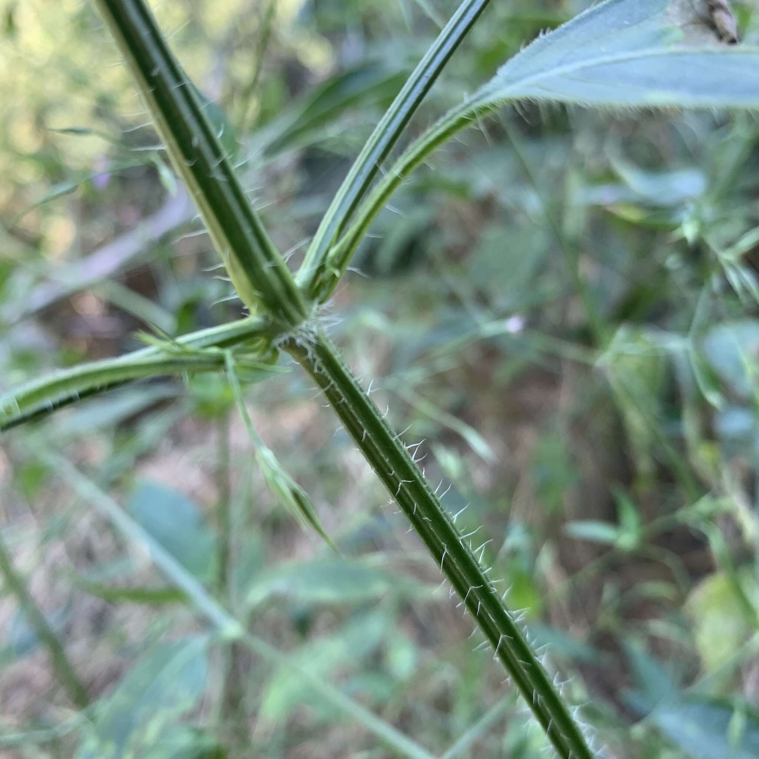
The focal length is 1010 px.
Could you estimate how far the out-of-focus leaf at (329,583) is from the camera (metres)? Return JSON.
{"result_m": 0.287}
